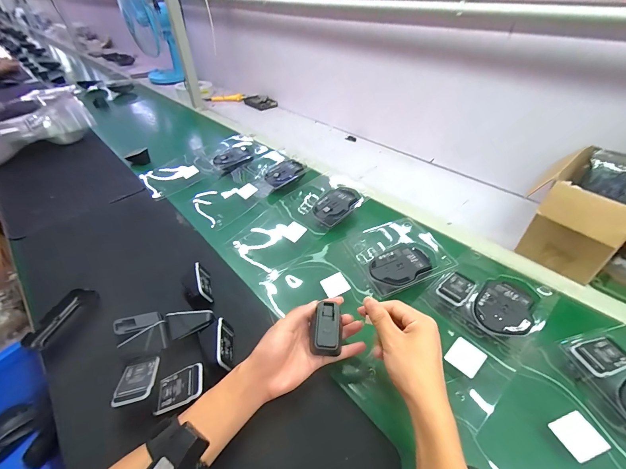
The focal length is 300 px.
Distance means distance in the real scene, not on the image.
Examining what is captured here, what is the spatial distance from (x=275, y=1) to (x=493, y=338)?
1.201 m

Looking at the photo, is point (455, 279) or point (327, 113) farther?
point (327, 113)

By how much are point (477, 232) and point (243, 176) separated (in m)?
0.608

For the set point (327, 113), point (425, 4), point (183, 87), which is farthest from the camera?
point (183, 87)

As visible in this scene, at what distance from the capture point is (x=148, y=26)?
2205 mm

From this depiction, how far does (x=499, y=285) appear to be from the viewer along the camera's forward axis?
0.495m

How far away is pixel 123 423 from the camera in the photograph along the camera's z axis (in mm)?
380

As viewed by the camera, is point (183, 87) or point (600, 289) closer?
point (600, 289)

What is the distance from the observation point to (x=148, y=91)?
190.4 cm

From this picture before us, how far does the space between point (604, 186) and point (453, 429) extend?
63.1cm

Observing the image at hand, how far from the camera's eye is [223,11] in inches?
53.35

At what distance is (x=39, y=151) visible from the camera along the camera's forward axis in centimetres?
98.6

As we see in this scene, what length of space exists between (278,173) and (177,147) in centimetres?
128.5

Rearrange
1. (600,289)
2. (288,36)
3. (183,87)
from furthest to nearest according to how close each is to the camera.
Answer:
(183,87), (288,36), (600,289)

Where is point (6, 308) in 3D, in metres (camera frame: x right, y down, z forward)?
(-0.920, 0.221, 0.901)

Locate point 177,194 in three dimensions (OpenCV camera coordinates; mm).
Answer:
(-366, -109, 810)

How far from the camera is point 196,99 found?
1.575 m

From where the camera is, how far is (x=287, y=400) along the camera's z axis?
1.406ft

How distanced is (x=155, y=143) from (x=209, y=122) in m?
0.634

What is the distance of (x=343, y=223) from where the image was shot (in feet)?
2.162

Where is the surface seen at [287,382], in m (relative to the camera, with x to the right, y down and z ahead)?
(-0.032, 0.185, 0.375)

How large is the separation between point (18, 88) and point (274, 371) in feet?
8.853

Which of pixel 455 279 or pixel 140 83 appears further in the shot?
pixel 140 83
